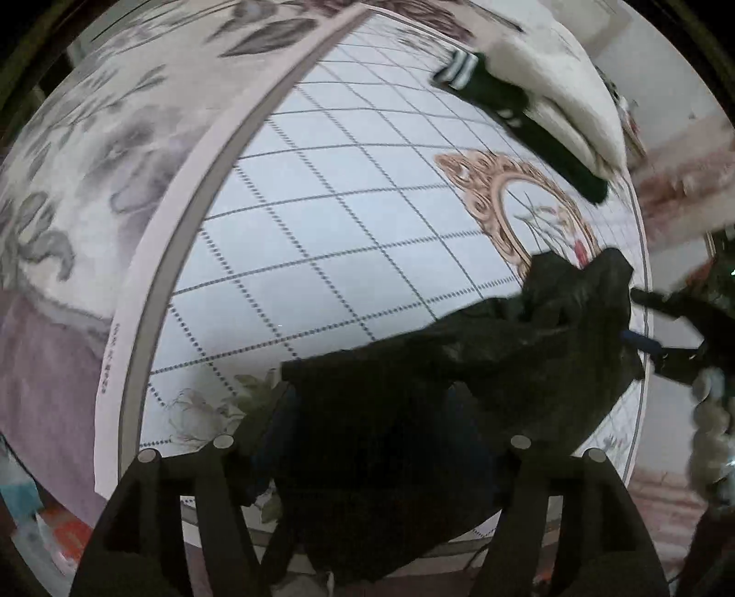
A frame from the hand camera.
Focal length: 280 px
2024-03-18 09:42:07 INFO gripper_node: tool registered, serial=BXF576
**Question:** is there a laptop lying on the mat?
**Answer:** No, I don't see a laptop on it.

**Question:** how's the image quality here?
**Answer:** Dim and a bit soft, with dark corners

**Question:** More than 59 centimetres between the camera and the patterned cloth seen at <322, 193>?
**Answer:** No

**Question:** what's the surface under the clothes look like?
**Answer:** White mat with a dotted diamond grid and floral designs

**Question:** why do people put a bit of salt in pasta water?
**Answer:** It seasons the pasta as it cooks.

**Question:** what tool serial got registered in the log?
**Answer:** BXF576

